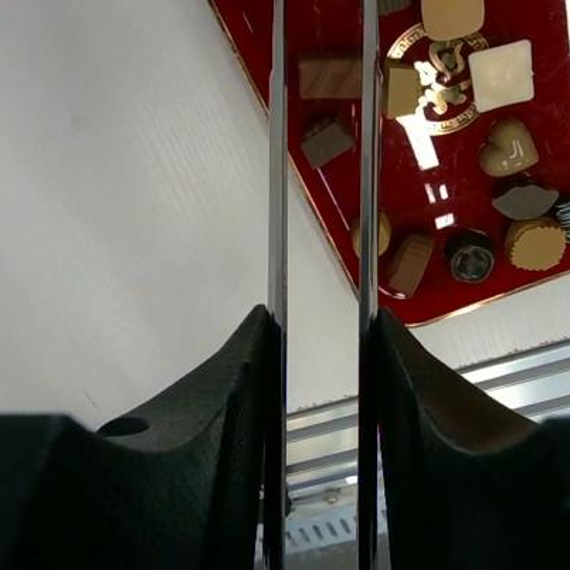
Which answer, right or left, is the true side of the gripper where the tan square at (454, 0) sits in the camera view? Return JSON. Answer: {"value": "right"}
Sweeping right in the camera image, does the gripper travel toward or away from the tan square? Return JSON. Answer: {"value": "toward"}
